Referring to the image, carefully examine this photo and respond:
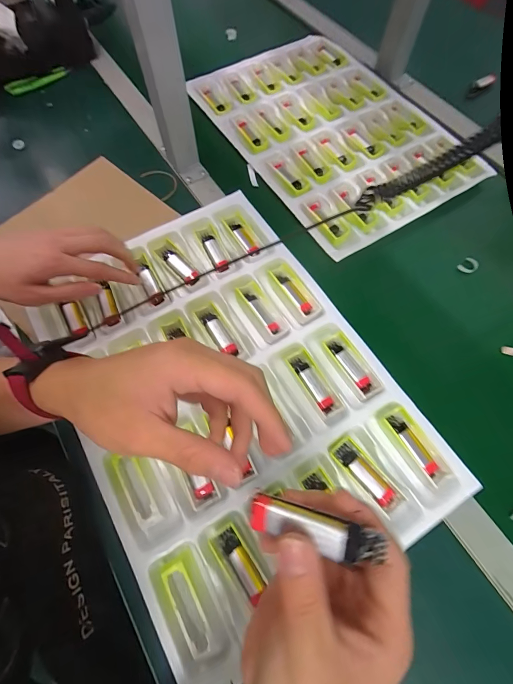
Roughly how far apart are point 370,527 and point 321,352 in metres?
0.240

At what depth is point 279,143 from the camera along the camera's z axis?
520 mm

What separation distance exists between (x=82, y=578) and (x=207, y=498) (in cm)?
11.8

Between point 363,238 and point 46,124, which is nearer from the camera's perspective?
point 363,238

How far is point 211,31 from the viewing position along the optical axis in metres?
0.819

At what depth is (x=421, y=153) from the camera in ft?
1.664

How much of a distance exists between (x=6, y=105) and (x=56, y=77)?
0.107 meters

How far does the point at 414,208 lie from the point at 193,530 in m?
0.499

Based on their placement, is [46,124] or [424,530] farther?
[46,124]

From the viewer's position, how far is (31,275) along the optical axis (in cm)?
30.6

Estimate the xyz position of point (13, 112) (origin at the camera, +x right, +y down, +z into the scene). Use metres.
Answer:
(-0.437, -0.413, 0.577)

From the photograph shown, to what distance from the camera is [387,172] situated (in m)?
0.492

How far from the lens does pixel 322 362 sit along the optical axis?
380mm

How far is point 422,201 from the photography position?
47.2 cm

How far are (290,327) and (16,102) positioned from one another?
0.687m

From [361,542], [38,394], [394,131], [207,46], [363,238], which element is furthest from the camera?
[207,46]

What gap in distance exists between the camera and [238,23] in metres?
0.799

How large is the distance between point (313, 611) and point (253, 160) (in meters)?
0.554

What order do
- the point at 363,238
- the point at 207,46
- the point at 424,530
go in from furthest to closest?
the point at 207,46 > the point at 363,238 > the point at 424,530

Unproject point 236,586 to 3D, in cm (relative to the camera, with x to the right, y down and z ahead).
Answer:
(-1.8, 21.8, 28.7)

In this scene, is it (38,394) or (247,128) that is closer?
(38,394)

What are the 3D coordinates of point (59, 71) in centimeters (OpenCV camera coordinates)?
(-36.9, -50.8, 60.2)

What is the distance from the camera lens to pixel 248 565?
29.1cm
